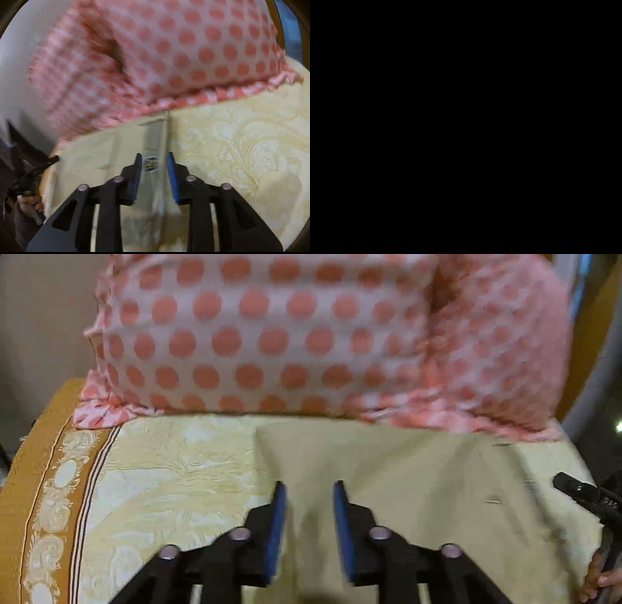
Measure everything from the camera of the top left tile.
### How much further from the camera does the surface at <86, 112> appear to be than the pants at <108, 147>, in centimeters? Roughly is fine. Return JSON.
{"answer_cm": 9}

### What depth does the camera see the bedspread at <242, 155> at, in centimeters? Roughly is fine. Return JSON.
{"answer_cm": 12}

### What distance is there between the pants at <108, 147> and the surface at <156, 23>, in centimeters? Roughly is fine. Return JSON.
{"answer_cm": 26}

### Please tell me the depth of the surface at <251, 89> as seen from the camera. (Unit: centimeters) Roughly is fine. Return JSON.
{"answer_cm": 17}

### Work out how far the surface at <156, 23> is from the camera's viewpoint. (Unit: centimeters) Roughly is fine. Return JSON.
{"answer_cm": 15}

### Which object has the greater depth, the surface at <224, 59> or the surface at <132, 37>? Return JSON.
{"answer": "surface at <132, 37>"}

### Need depth of the surface at <167, 95> from the camera. (Unit: centimeters) Roughly is fine. Return JSON.
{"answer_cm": 25}

### Between the bedspread at <242, 155> and the surface at <132, 37>, how far is it, in centimeters? Roughly is fine. Return JSON.
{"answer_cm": 27}

